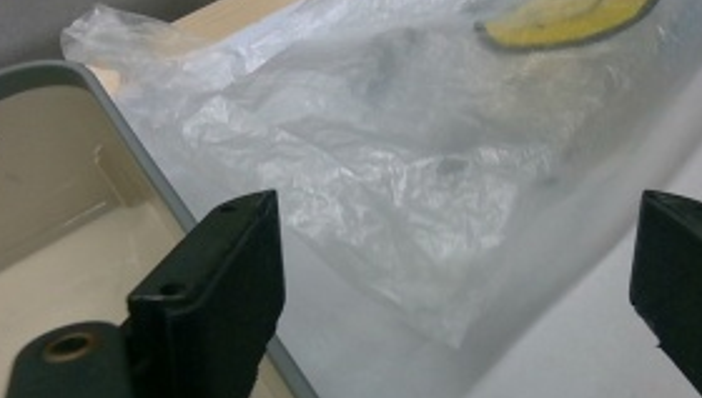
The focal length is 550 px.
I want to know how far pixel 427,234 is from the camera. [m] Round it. Depth: 0.20 metres.
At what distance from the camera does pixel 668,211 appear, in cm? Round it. 9 centimetres or so.
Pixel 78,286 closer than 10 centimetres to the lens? Nope.
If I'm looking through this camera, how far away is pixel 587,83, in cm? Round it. 23 centimetres.
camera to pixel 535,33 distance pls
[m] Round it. About 0.27 metres from the camera.
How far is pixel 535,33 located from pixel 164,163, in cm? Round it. Estimated: 22 centimetres.
